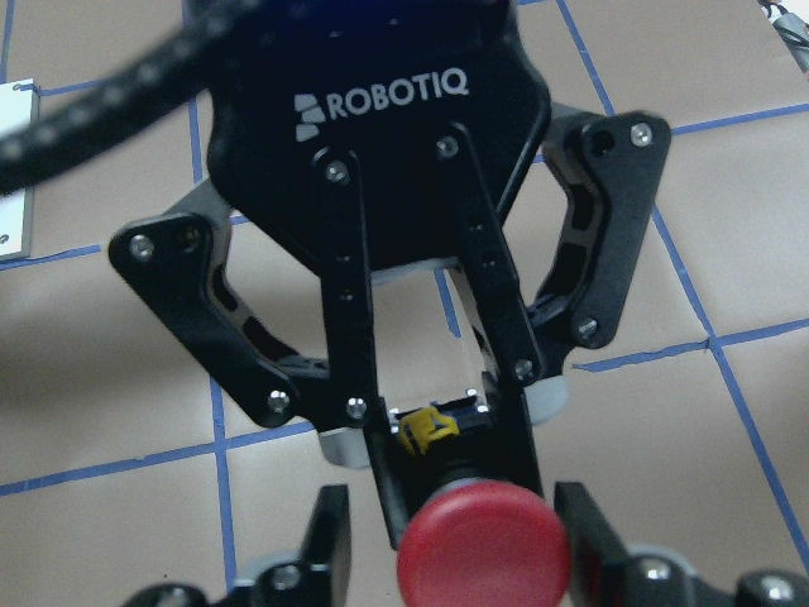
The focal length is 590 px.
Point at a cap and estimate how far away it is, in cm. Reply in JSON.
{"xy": [483, 550], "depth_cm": 13.3}
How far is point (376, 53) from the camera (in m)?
0.131
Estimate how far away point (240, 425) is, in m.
0.554
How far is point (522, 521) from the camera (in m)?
0.133
